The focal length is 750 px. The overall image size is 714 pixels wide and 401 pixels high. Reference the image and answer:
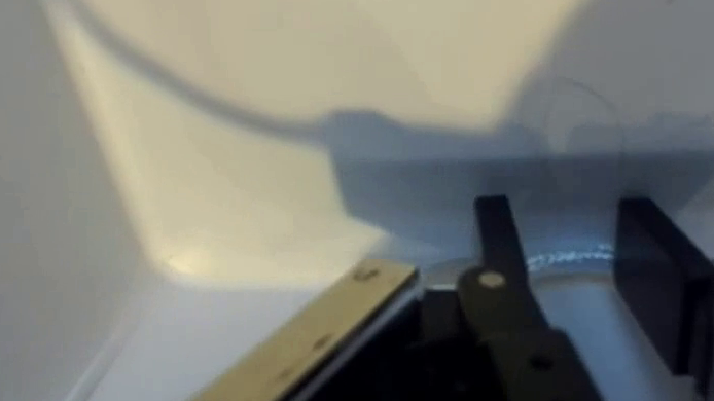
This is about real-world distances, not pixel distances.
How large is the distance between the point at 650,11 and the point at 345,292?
8.0 centimetres

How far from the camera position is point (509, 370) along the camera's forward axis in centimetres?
9.5

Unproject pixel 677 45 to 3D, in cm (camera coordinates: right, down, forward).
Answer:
(6.3, -3.1, 14.2)

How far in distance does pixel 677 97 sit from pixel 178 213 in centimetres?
12.0

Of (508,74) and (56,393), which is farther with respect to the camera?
(56,393)

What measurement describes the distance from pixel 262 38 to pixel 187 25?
1.6 centimetres

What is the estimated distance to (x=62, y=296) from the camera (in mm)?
178

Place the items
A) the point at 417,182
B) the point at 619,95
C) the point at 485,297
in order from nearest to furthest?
the point at 485,297 < the point at 619,95 < the point at 417,182

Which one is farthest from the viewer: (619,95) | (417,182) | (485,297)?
(417,182)

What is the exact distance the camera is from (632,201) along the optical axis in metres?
0.161

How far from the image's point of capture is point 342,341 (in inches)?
4.33

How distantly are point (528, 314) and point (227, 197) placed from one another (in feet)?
0.307

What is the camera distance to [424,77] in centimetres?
15.8

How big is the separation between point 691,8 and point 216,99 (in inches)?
4.03

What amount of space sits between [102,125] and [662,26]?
4.97 inches

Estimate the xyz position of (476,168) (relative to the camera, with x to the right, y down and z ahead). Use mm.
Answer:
(27, -7, 167)

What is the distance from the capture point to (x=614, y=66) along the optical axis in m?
0.147

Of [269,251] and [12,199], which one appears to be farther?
[269,251]

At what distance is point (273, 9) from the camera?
0.157 meters

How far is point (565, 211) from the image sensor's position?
6.63 inches

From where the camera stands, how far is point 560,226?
17.1cm

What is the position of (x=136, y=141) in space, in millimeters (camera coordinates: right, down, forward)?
(-51, -14, 183)

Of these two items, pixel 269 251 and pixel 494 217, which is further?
pixel 269 251
